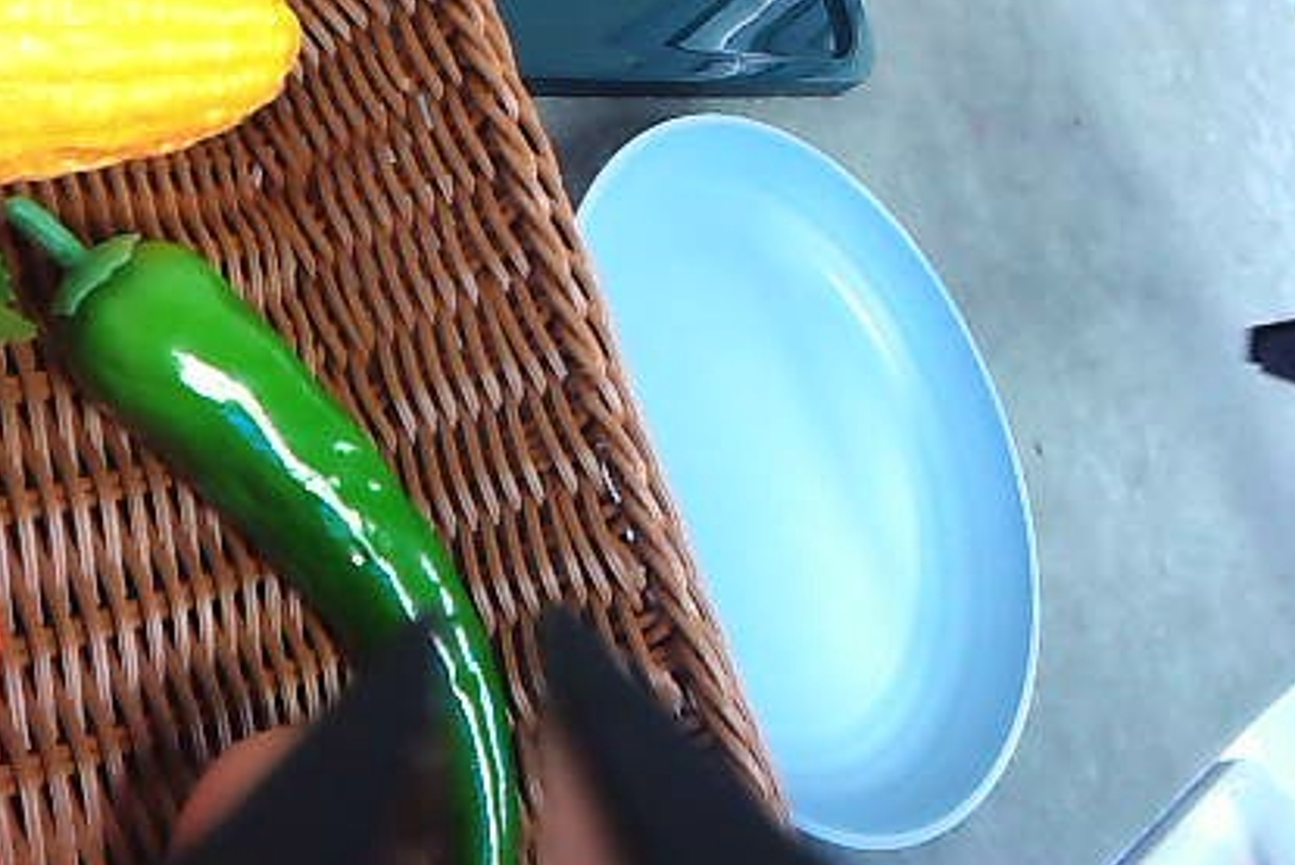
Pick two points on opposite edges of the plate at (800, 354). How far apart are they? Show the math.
Physical span ≈ 20.3 cm
Edges: (713, 115), (969, 810)
Span in pixels = √((969 - 713)² + (810 - 115)²) = 741 px
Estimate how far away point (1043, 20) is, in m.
0.65
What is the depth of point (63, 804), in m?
0.24
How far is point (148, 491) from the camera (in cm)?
27.0
